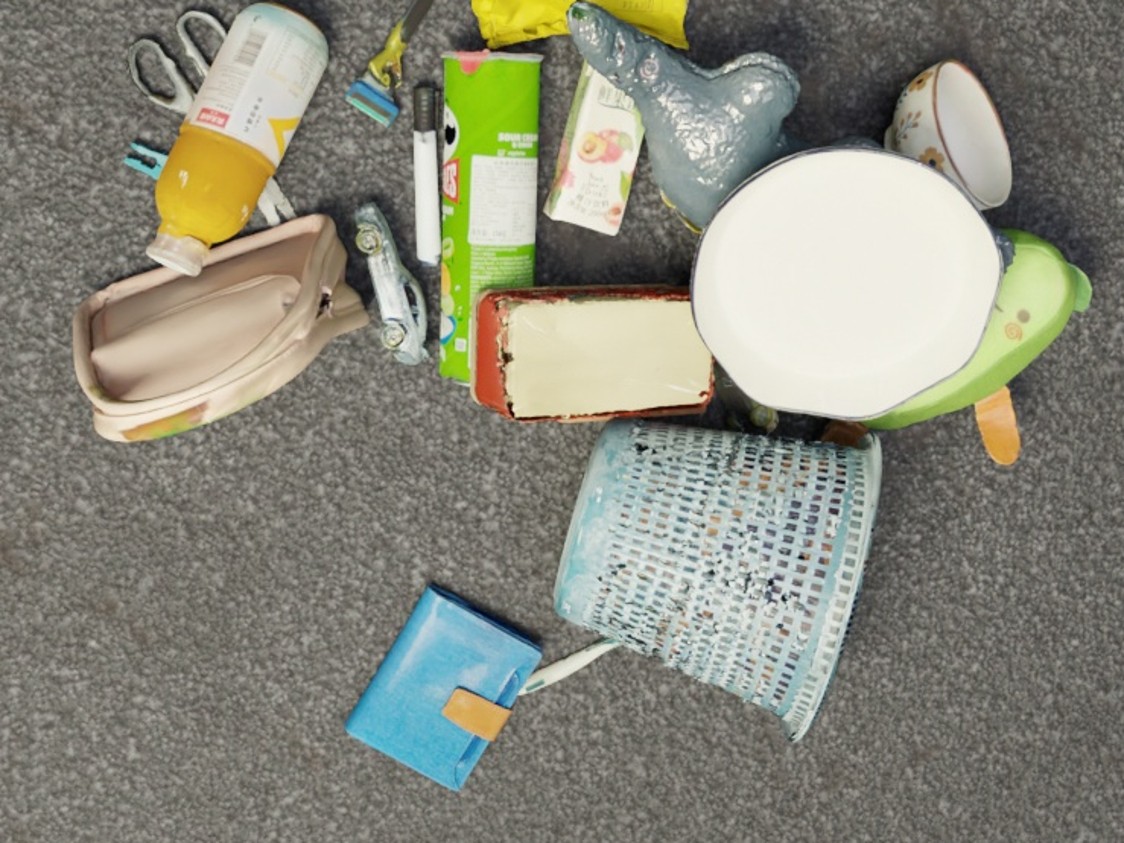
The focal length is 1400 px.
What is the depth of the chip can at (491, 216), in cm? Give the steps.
Edges: (480, 50), (470, 379)
Actual size across the line of sight ≈ 23.6 cm
Apparent size = √((480 - 470)² + (379 - 50)²) = 329 px
Distance from the camera = focal length · actual size / apparent size = 1400 · 23.6 / 329 = 100.4 cm
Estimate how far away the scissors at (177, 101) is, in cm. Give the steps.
Edges: (185, 10), (269, 226)
Actual size across the line of sight ≈ 16.4 cm
Apparent size = √((269 - 185)² + (226 - 10)²) = 232 px
Distance from the camera = focal length · actual size / apparent size = 1400 · 16.4 / 232 = 99.0 cm
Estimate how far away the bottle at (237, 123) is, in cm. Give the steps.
Edges: (295, 11), (168, 268)
Actual size across the line of sight ≈ 19.3 cm
Apparent size = √((295 - 168)² + (268 - 11)²) = 287 px
Distance from the camera = focal length · actual size / apparent size = 1400 · 19.3 / 287 = 94.1 cm
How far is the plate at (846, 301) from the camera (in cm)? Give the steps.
Edges: (690, 280), (1001, 280)
Actual size across the line of sight ≈ 21.2 cm
Apparent size = 1001 - 690 = 311 px
Distance from the camera = focal length · actual size / apparent size = 1400 · 21.2 / 311 = 95.4 cm
